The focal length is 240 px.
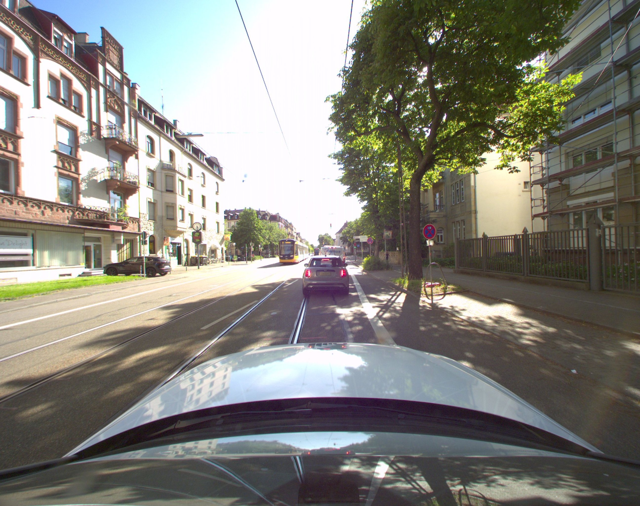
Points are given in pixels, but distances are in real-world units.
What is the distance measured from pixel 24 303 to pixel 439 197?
1288 inches

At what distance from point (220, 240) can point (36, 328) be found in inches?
1549

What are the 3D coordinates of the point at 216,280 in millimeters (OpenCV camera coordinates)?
(-6848, 1782, 15172)

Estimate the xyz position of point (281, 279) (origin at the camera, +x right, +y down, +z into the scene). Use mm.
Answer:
(-2539, 1619, 14221)

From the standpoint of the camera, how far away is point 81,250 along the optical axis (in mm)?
17743

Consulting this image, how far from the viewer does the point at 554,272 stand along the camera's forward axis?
912cm

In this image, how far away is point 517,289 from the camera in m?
8.11

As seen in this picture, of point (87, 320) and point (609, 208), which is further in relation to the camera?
point (609, 208)

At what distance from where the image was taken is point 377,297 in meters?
8.32

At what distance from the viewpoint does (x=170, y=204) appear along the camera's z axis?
27280mm

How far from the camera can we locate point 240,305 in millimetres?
7197

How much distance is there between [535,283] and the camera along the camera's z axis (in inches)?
367

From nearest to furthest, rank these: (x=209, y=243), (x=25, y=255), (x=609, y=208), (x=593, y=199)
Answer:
(x=593, y=199)
(x=609, y=208)
(x=25, y=255)
(x=209, y=243)

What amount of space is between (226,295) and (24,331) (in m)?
4.83

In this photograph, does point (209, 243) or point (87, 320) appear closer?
point (87, 320)

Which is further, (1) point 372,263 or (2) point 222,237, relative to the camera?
(2) point 222,237

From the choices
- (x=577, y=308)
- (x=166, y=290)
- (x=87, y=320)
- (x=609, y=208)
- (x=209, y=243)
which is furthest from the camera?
(x=209, y=243)

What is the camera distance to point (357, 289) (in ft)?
32.3

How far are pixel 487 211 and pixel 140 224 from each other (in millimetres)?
33374

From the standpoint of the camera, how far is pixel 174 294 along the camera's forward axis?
9.57m

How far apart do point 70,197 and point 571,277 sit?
96.7ft

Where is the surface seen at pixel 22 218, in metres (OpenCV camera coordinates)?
(-17.87, -1.96, 14.17)

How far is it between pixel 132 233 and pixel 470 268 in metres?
27.0
